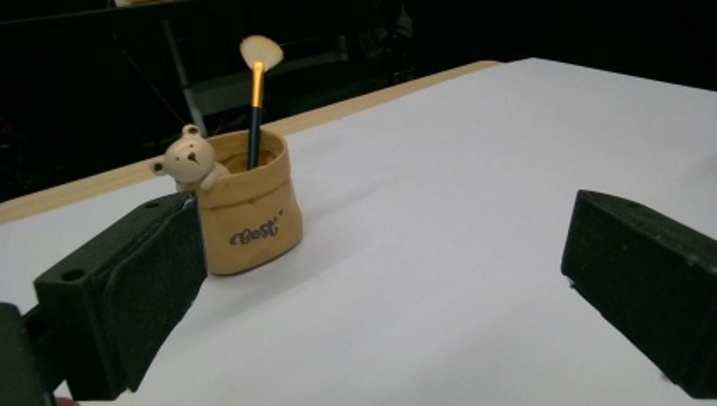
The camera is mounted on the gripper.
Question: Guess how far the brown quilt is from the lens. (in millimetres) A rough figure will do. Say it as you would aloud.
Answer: Brown quilt not found

